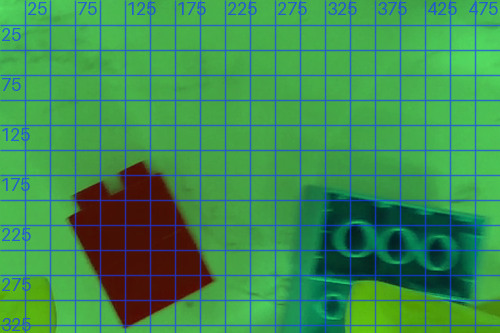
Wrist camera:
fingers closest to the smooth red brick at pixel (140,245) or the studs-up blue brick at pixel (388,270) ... smooth red brick
